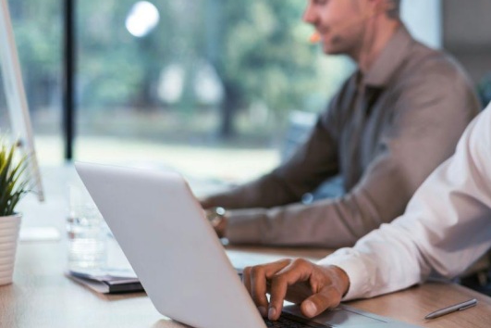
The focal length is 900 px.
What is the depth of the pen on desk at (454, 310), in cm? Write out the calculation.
Edge pixels: (424, 317), (477, 301)
Physical size: about 8.4 cm
Apparent size = sqrt((477 - 424)^2 + (317 - 301)^2) = 55 px
Depth = focal length * physical size / apparent size = 900 * 8.4 / 55 = 137.5 cm
